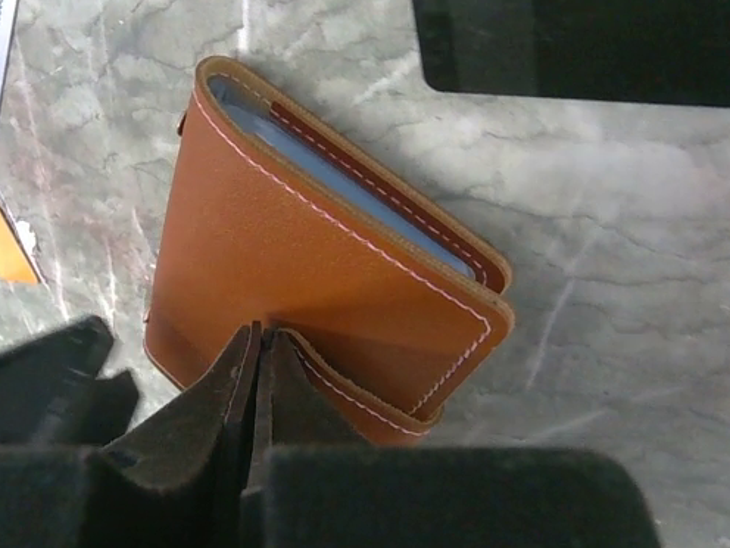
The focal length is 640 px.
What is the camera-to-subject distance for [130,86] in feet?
0.490

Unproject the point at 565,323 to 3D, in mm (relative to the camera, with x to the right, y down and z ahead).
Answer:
(37, 9, 126)

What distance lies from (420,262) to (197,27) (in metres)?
0.067

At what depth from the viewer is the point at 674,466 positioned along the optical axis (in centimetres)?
13.2

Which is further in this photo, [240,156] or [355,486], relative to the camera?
[240,156]

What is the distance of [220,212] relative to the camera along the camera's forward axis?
13.4 cm

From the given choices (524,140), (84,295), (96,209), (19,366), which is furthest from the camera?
(84,295)

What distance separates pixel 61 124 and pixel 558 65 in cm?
13.9

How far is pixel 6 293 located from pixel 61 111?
135mm

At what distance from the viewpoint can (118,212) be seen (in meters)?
0.183

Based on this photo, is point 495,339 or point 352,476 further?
point 495,339

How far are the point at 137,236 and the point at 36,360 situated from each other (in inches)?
1.94

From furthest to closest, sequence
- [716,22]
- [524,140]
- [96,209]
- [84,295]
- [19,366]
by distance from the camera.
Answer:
[84,295]
[96,209]
[19,366]
[524,140]
[716,22]

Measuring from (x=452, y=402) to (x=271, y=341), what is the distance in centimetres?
4.9

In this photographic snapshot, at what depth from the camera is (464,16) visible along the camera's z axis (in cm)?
9.9

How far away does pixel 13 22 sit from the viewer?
158mm

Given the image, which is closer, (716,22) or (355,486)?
(355,486)

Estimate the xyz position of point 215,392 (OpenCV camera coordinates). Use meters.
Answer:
(-0.023, 0.019, 0.098)

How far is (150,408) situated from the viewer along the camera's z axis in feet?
0.823

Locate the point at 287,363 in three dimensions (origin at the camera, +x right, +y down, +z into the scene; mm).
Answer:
(-14, 16, 115)

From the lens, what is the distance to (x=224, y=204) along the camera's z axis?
0.131 meters

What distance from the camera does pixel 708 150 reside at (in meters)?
0.096

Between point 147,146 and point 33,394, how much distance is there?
0.223ft
